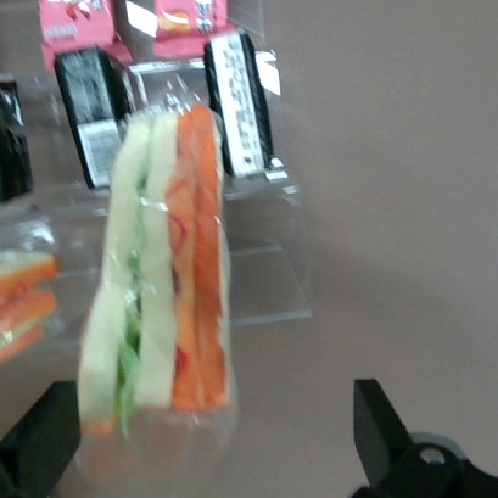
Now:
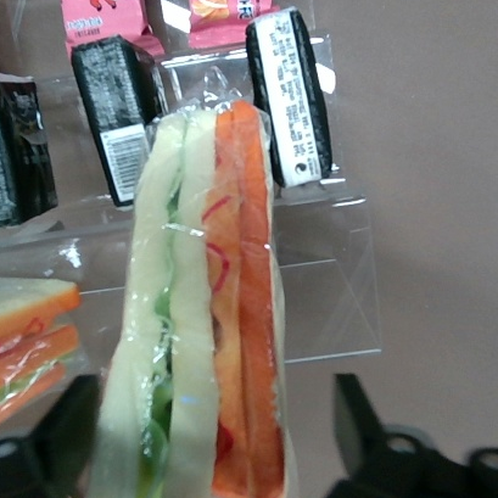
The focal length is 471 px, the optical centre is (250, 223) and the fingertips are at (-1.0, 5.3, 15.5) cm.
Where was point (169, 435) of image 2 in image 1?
[139, 355]
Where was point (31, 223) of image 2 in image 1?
[11, 204]
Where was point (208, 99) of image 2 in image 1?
[171, 101]
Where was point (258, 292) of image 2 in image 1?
[209, 253]
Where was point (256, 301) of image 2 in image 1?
[207, 259]
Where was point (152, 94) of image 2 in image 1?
[122, 95]
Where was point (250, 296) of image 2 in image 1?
[202, 255]
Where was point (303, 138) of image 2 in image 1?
[250, 137]
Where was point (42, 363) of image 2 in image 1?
[25, 321]
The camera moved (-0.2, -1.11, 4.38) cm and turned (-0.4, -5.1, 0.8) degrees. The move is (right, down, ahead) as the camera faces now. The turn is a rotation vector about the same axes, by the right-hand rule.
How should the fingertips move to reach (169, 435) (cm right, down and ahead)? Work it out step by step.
Same point in image 1: (139, 355)
Lens distortion: small
With the camera's turn undone = (139, 355) rotated by (0.4, 5.1, -0.8) degrees = (184, 351)
Parallax in y = 351 - 435 = -84 px
Pixels from centre = 351 - 223 = 128 px
Depth = (focal length * move down - pixels from centre * move ahead) / parallax = (471 * (-1.11) - 128 * 4.38) / (-84) = (-522.81 - 560.64) / (-84) = -1083.45 / (-84) = 12.9 cm
Right of the camera = (x - centre x) * depth / focal length = (169 - 250) * 12.9 / 471 = -2.2 cm
Down from the camera = (y - centre y) * depth / focal length = (435 - 223) * 12.9 / 471 = 5.8 cm
From the fingertips = (right, down, depth) - fingertips = (-2.2, 5.8, 12.9) - (-1.0, 5.3, 15.5) = (-1.2, 0.5, -2.6) cm
Would closing now pinch that exact spot? maybe
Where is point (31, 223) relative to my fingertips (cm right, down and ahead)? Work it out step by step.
Same point in image 1: (11, 204)
Lens distortion: small
With the camera's turn undone = (11, 204) rotated by (0.4, 5.1, -0.8) degrees = (61, 204)
Parallax in x = 61 - 31 = 30 px
Pixels from centre = 61 - 250 = -189 px
Depth = (focal length * move right - pixels from centre * move ahead) / parallax = (471 * (-0.2) - (-189) * 4.38) / 30 = (-94.2 - (-827.82)) / 30 = 733.62 / 30 = 24.5 cm
Right of the camera = (x - centre x) * depth / focal length = (31 - 250) * 24.5 / 471 = -11.4 cm
Down from the camera = (y - centre y) * depth / focal length = (223 - 223) * 24.5 / 471 = 0.0 cm
From the fingertips = (right, down, depth) - fingertips = (-11.4, 0.0, 24.5) - (-1.0, 5.3, 15.5) = (-10.4, -5.3, 9.0) cm
Would closing now pinch that exact spot? no
